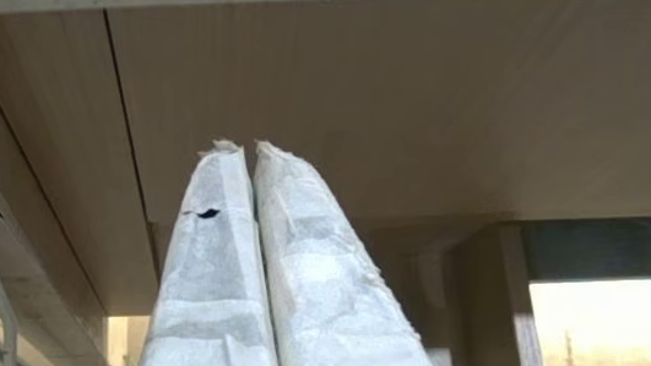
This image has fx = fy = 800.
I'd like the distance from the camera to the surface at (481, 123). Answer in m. Approximately 0.435 meters
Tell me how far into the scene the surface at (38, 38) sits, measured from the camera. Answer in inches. Approximately 12.1 inches
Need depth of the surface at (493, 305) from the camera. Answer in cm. Approximately 72.1 centimeters
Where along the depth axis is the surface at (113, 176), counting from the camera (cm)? Approximately 45.3 centimeters
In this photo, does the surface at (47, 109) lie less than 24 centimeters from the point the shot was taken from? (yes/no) No
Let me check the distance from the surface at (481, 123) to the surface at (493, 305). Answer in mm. Approximately 324 millimeters
